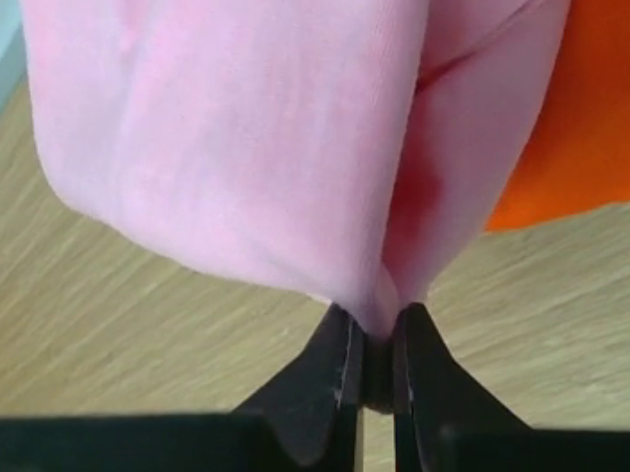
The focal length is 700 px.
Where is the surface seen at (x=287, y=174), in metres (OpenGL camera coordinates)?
(-0.005, 0.012, -0.138)

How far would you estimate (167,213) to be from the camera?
0.171 metres

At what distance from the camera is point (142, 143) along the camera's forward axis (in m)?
0.178

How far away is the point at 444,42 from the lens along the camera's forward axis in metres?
0.131

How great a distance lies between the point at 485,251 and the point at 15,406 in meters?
0.532

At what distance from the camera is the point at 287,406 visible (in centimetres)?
8.6

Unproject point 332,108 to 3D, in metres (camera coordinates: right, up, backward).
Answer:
(0.003, 0.023, -0.128)

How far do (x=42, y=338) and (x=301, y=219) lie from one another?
51.5 cm

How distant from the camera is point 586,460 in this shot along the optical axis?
0.032 m

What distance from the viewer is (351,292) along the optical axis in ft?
0.409

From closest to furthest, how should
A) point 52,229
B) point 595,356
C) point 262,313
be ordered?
1. point 595,356
2. point 262,313
3. point 52,229

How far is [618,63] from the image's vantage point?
0.148 meters

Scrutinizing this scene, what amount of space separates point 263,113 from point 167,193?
39 millimetres

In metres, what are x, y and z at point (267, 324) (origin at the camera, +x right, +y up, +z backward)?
(-0.026, -0.050, -0.402)

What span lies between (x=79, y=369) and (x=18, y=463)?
56.5 cm

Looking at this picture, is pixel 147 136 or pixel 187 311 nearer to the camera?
pixel 147 136

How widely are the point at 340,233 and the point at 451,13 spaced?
1.84 inches

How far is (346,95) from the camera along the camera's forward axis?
12.5cm

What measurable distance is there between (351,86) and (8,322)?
1.902 ft

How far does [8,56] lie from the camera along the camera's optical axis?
0.514 m

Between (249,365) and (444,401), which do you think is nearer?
(444,401)

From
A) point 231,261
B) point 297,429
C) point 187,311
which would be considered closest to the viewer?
point 297,429

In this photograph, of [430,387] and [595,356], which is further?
[595,356]
